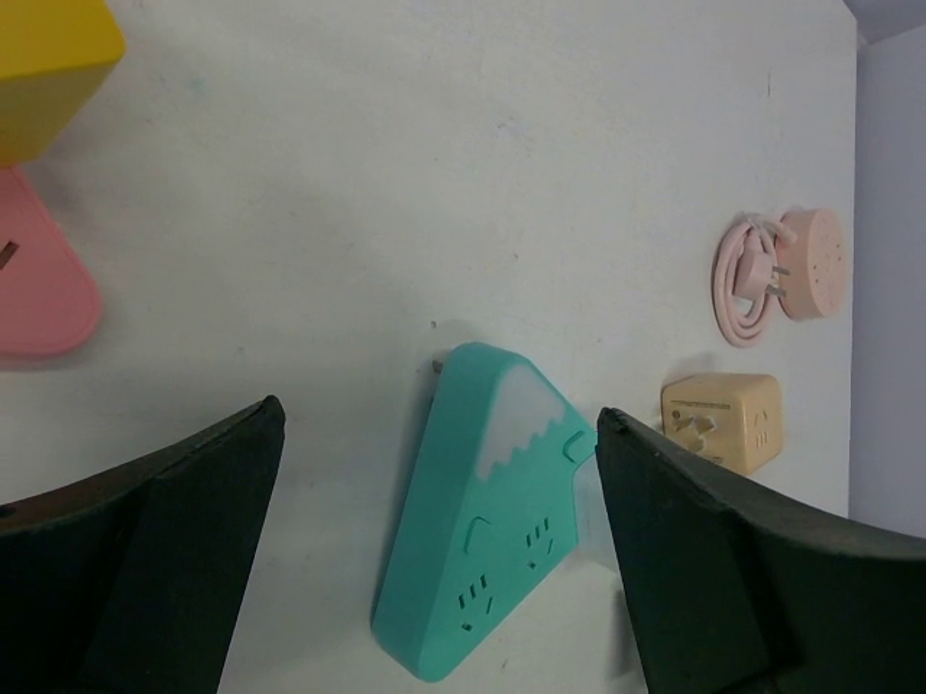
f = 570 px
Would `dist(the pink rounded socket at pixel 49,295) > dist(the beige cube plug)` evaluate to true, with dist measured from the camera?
No
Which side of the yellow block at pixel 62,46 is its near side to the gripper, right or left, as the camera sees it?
Right
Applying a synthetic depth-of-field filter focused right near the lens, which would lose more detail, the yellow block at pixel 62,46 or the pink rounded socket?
The pink rounded socket
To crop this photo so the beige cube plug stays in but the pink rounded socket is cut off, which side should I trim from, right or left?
Left
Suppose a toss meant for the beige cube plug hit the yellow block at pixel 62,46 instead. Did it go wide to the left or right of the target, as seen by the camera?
Left
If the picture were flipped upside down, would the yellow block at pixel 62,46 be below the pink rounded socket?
Yes
